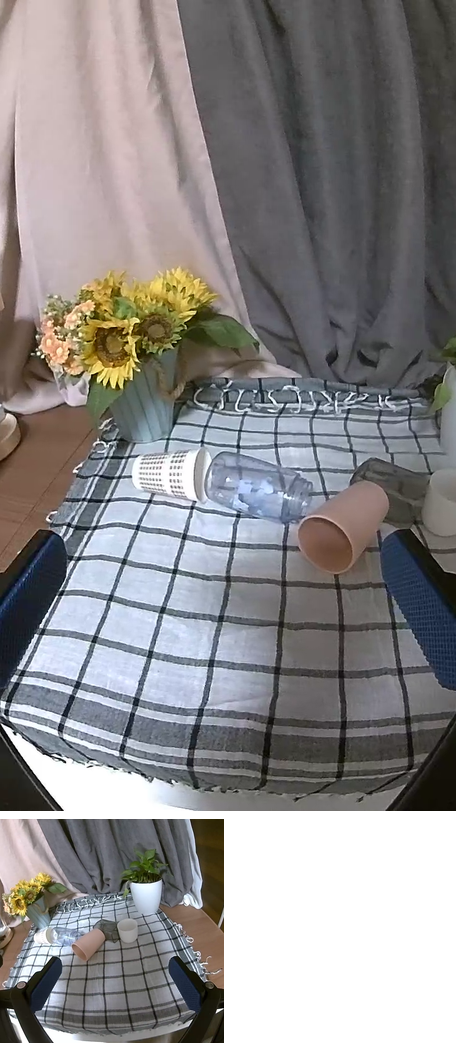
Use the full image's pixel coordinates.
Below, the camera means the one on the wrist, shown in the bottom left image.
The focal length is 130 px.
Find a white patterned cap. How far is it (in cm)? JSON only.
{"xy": [42, 936], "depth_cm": 47.0}
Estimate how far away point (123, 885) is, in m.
0.68
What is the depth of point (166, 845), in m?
0.43
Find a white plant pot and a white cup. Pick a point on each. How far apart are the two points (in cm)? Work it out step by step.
White plant pot: at (146, 893), depth ≈ 48.7 cm
White cup: at (127, 930), depth ≈ 41.5 cm
Offset across the image ≈ 15.8 cm
Depth offset = 48.7 − 41.5 = 7.2 cm
Distance = √(offset across the image² + depth offset²) = √(15.8² + 7.2²) = 17.4 cm
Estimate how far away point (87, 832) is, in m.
0.51
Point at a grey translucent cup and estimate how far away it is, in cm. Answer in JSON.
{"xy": [108, 929], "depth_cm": 44.5}
